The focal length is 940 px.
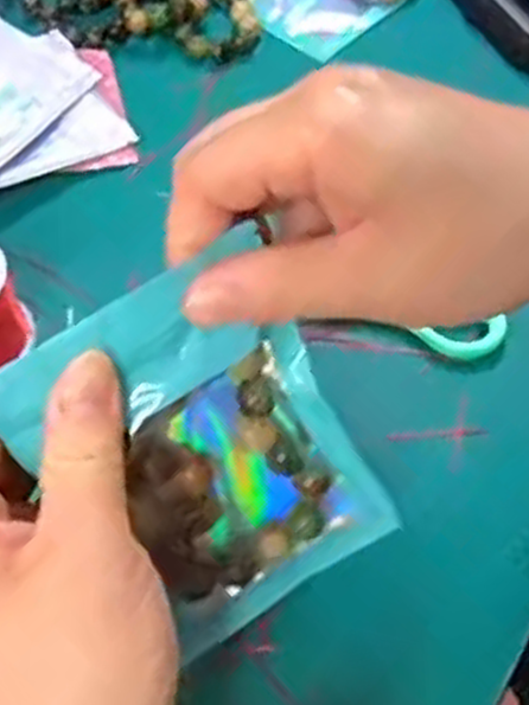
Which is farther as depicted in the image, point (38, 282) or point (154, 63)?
point (154, 63)

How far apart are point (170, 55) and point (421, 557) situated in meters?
0.298

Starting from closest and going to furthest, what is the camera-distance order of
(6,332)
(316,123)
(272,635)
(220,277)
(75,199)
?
(316,123)
(220,277)
(272,635)
(6,332)
(75,199)

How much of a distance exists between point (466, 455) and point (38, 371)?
17.8 cm

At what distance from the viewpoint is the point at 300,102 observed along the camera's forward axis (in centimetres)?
22.8

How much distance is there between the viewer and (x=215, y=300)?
250 mm

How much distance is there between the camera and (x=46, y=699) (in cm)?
22.1

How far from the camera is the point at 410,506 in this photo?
0.356 m

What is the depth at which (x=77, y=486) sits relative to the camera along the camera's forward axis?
0.240 metres

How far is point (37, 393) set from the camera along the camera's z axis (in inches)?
9.76

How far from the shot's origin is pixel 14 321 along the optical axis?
395mm

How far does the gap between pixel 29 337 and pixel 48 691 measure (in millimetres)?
204

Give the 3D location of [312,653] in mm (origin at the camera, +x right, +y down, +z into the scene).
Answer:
(16, 103, 332)

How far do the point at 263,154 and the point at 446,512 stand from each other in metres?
0.179

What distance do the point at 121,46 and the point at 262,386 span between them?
29.9 cm

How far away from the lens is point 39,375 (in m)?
0.248

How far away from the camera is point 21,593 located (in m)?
0.227

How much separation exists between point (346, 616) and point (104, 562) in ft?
0.439

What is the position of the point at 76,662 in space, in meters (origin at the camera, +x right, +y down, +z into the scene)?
(-0.044, 0.072, 0.224)

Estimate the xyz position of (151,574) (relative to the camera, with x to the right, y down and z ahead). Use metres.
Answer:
(-0.028, 0.055, 0.238)

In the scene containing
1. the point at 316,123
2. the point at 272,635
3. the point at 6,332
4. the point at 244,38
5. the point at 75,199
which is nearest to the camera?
the point at 316,123

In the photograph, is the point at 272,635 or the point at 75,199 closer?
the point at 272,635

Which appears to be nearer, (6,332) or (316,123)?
(316,123)
